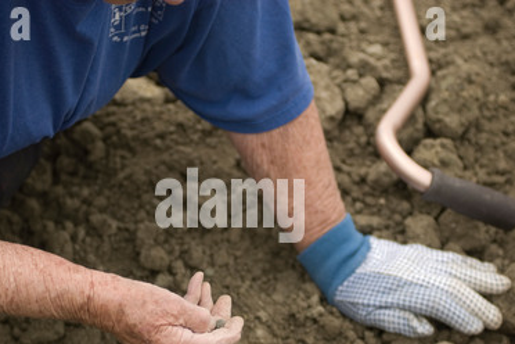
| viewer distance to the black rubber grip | 133 cm |
